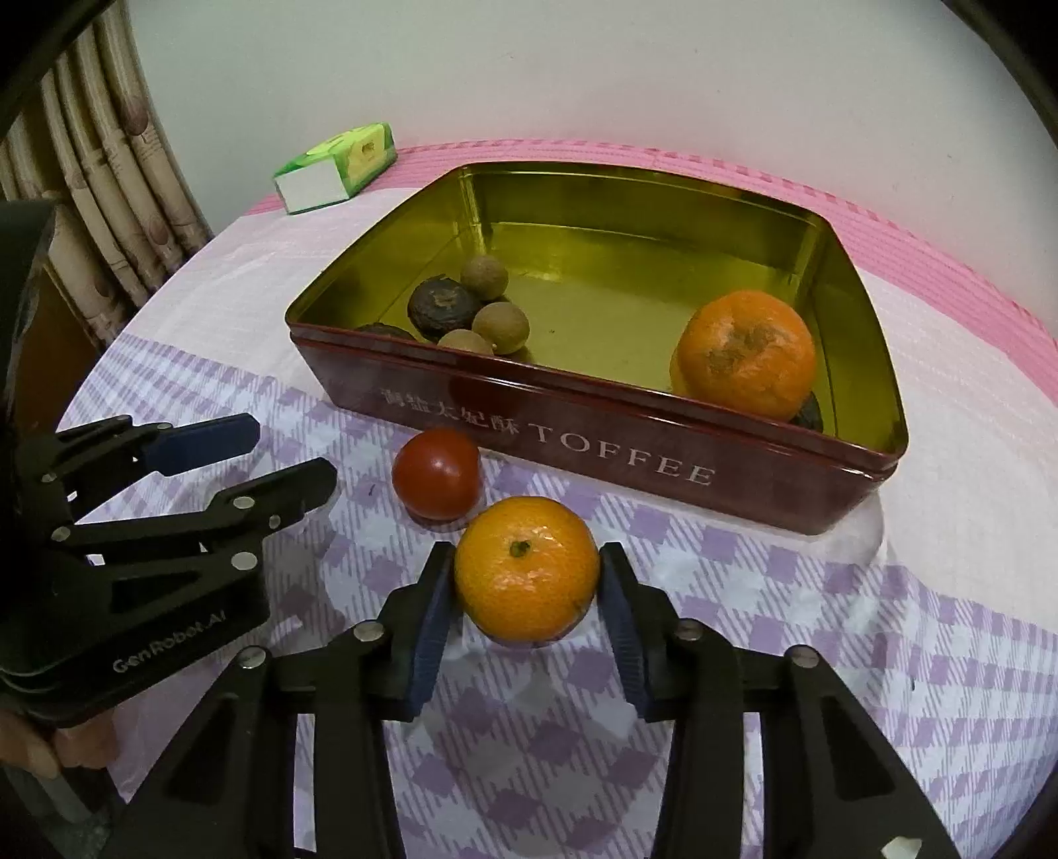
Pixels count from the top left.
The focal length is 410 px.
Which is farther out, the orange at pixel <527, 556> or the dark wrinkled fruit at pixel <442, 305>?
dark wrinkled fruit
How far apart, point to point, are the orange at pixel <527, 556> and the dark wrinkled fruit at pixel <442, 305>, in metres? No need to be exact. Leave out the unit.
0.13
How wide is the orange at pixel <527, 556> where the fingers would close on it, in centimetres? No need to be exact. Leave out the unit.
4
